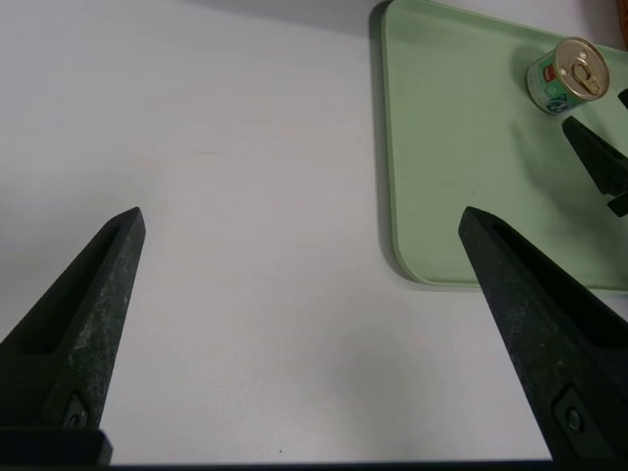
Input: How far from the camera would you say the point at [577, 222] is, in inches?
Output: 16.9
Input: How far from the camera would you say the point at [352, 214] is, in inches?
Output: 13.5
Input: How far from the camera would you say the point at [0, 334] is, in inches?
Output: 9.3
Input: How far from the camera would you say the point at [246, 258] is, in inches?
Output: 11.9
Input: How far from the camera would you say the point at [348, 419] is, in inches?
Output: 12.1
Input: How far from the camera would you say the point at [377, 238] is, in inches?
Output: 13.6
